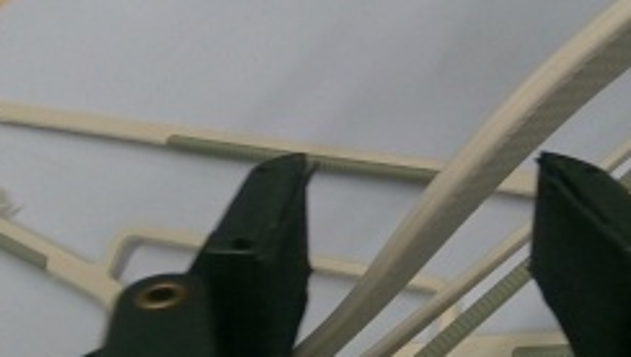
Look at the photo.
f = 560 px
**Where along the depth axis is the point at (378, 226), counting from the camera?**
Roughly 25.0 cm from the viewpoint.

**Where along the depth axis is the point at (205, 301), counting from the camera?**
Roughly 7.1 cm from the viewpoint.

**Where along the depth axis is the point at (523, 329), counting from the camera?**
Roughly 21.5 cm from the viewpoint.

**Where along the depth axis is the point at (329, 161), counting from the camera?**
Roughly 26.8 cm from the viewpoint.

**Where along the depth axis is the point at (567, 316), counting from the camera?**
Roughly 8.2 cm from the viewpoint.

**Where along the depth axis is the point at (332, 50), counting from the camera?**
Roughly 31.8 cm from the viewpoint.

